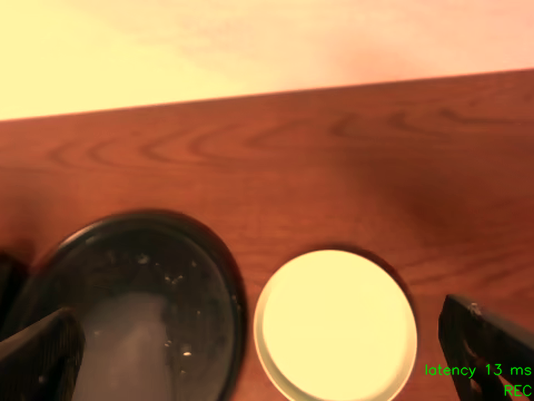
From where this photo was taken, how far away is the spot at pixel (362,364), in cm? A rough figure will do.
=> 43
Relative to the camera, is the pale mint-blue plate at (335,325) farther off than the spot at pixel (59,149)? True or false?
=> False.
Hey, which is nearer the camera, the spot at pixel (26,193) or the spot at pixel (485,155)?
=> spot at pixel (485,155)
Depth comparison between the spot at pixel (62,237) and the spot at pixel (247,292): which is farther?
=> spot at pixel (62,237)
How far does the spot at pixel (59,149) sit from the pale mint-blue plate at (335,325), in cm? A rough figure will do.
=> 60
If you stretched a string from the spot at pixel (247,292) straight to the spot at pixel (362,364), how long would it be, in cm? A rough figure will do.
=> 17
